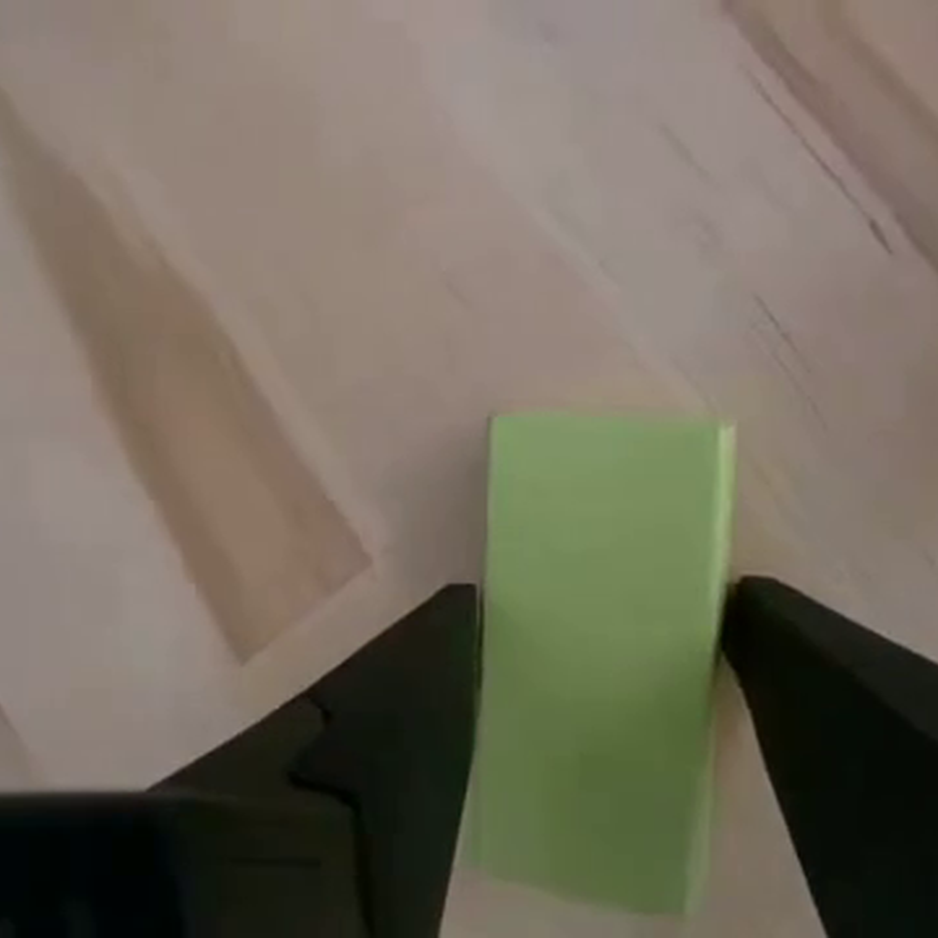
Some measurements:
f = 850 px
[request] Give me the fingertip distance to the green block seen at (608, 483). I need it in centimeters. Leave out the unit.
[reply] 2.5
